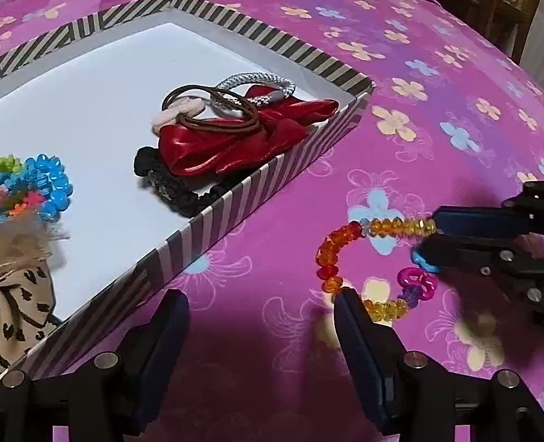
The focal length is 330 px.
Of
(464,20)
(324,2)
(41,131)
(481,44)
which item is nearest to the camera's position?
(41,131)

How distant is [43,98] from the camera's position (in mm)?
196

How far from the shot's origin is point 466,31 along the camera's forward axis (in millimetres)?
514

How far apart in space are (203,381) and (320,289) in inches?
2.69

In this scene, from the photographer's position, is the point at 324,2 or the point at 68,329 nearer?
the point at 68,329

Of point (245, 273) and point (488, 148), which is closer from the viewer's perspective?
point (245, 273)

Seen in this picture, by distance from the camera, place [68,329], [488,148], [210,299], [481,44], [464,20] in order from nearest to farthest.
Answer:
1. [68,329]
2. [210,299]
3. [488,148]
4. [481,44]
5. [464,20]

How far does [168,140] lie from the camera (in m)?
0.155

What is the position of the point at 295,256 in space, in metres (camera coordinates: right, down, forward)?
(0.012, 0.018, 0.162)

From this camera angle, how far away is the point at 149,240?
0.152 metres

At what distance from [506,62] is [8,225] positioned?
29.12 inches

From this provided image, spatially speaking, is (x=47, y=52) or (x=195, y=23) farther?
(x=195, y=23)

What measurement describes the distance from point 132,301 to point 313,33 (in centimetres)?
32.8

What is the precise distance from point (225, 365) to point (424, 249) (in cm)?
11.7

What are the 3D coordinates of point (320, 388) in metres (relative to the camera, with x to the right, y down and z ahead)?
(0.021, 0.071, 0.128)

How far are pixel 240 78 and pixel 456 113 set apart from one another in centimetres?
21.3

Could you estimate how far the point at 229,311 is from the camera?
0.141m

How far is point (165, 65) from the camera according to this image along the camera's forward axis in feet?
0.775

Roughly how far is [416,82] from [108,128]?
0.953ft

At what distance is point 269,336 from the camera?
138mm

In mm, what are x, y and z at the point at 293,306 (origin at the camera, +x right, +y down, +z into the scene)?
(10, 39, 148)

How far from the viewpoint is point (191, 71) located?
0.773 ft

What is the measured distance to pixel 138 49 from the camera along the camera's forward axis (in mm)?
246
